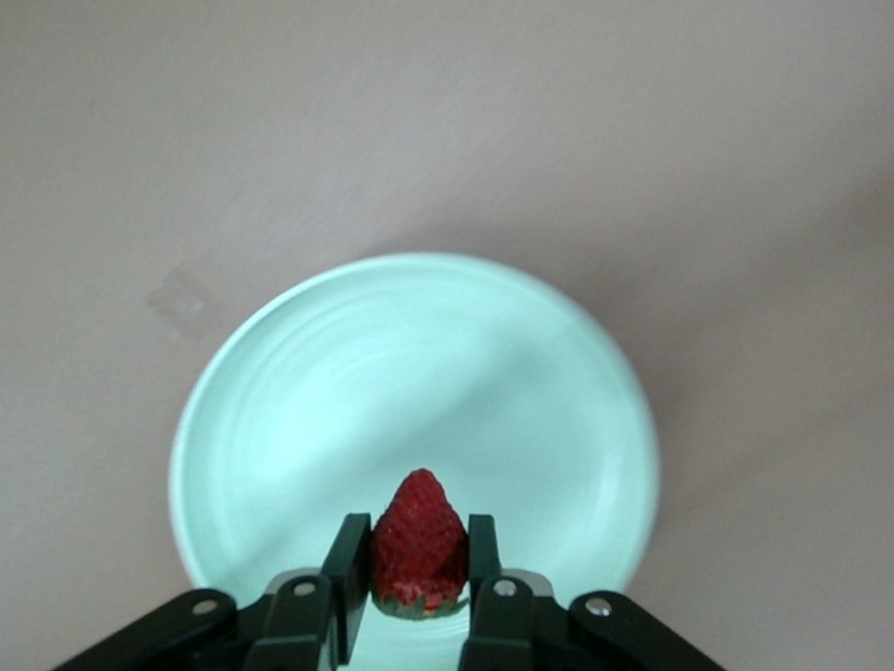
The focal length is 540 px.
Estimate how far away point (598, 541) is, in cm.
24.1
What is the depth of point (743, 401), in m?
0.253
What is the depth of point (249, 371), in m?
0.222
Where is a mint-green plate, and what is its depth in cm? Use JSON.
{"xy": [280, 406], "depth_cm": 23.1}
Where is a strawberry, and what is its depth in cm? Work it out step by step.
Location: (416, 547)
Endpoints: (419, 470), (419, 618)
Span in the image = 618 − 470 = 148 px
Physical span ≈ 4.2 cm
Depth = focal length × physical span / span in the image = 540 × 4.2 / 148 = 15.3 cm
